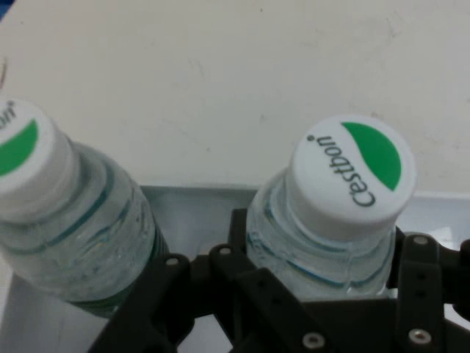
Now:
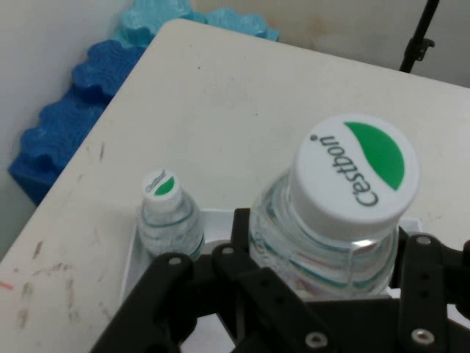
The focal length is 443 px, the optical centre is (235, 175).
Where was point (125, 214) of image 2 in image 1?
hidden
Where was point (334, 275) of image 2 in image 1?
moved
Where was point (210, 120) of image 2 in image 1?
[181, 26]
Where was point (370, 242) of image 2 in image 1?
moved
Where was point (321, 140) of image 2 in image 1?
moved
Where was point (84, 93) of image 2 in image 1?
out of view
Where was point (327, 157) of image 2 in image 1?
moved
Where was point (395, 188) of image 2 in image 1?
moved
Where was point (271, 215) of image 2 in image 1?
moved
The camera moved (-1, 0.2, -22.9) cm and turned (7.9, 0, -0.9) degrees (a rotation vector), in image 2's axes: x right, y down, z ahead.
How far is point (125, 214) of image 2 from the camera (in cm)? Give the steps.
Same point in image 1: hidden, so can't triangulate
Depth ≈ 55.3 cm
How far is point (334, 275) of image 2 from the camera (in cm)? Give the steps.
Same point in image 1: it moved, so can't triangulate
Depth ≈ 14.6 cm
